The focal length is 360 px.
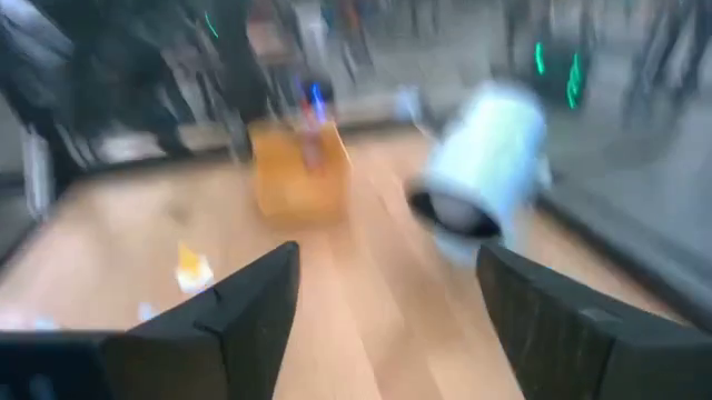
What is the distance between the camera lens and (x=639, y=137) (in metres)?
2.406

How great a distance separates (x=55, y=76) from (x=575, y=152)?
8.328ft

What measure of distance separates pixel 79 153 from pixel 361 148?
0.520m

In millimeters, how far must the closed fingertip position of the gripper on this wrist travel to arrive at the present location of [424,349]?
250

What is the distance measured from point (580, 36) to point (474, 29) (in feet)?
3.783

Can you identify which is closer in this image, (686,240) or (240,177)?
(240,177)

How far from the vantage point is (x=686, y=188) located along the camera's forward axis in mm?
1843

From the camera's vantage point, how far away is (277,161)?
2.080ft

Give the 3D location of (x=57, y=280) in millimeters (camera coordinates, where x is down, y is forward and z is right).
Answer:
(100, 438, -363)

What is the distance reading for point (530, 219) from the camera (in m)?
0.486

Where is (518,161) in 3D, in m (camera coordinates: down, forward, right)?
(-0.037, 0.359, 0.163)

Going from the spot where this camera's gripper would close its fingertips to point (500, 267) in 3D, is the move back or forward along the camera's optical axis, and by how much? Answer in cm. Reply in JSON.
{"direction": "back", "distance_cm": 1.9}

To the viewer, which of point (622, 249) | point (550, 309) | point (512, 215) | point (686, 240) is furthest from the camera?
point (686, 240)

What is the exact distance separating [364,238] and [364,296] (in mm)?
101

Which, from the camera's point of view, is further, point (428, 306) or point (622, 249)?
point (622, 249)

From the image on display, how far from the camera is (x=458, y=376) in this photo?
0.981 feet

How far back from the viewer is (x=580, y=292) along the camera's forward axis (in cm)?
7.1

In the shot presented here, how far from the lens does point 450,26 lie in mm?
3990

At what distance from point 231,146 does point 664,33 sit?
325.8 centimetres

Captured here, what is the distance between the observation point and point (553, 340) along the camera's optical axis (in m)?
0.071

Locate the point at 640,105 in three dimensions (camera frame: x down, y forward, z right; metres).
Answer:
(-0.714, 2.742, 2.181)

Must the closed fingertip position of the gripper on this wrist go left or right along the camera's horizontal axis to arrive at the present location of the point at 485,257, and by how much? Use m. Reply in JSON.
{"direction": "right", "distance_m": 0.026}

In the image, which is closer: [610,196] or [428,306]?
[428,306]

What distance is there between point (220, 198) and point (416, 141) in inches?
15.31

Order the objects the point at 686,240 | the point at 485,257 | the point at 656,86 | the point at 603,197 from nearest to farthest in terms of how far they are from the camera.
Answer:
the point at 485,257 < the point at 686,240 < the point at 603,197 < the point at 656,86

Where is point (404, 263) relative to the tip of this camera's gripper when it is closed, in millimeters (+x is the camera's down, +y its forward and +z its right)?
(58, 314, 48)

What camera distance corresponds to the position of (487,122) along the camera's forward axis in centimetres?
37.6
